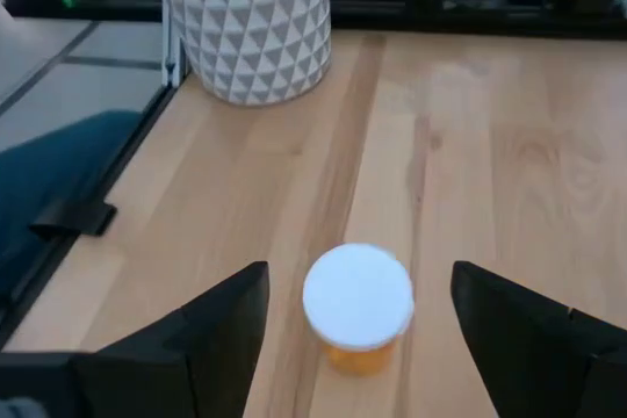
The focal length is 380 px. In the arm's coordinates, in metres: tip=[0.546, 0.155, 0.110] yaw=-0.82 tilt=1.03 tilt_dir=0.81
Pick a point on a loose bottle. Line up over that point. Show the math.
Loose bottle: pixel (355, 308)
Where the gripper would land: (362, 331)
Gap right in the image ≈ -0.002 m
Gap up in the image ≈ 0.008 m
Image right, in the arm's axes = (cos(yaw), sin(yaw)) = (cos(-0.82), sin(-0.82)) = (0.682, -0.731)
Image up, in the arm's axes = (-sin(yaw), cos(yaw)) = (0.731, 0.682)
Move = gap right × image right + gap up × image up = -0.002 × (0.682, -0.731) + 0.008 × (0.731, 0.682) = (0.004, 0.007) m
Goal = tip + move = (0.546, 0.155) + (0.004, 0.007) = (0.550, 0.162) m
Length of the move = √(0.004² + 0.007²) = 0.008 m
Lined up to begin with (within 0.02 m)? 0.008 < 0.02, so yes
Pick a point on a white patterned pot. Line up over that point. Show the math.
White patterned pot: pixel (250, 47)
Where the gripper would land: (362, 331)
Gap right in the image ≈ -0.068 m
Gap up in the image ≈ 0.213 m
Image right, in the arm's axes = (cos(yaw), sin(yaw)) = (cos(-0.82), sin(-0.82)) = (0.682, -0.731)
Image up, in the arm's axes = (-sin(yaw), cos(yaw)) = (0.731, 0.682)
Move = gap right × image right + gap up × image up = -0.068 × (0.682, -0.731) + 0.213 × (0.731, 0.682) = (0.109, 0.195) m
Goal = tip + move = (0.546, 0.155) + (0.109, 0.195) = (0.655, 0.350) m
Length of the move = √(0.109² + 0.195²) = 0.223 m
Lined up to begin with (within 0.02 m)? 0.223 ≥ 0.02, so no
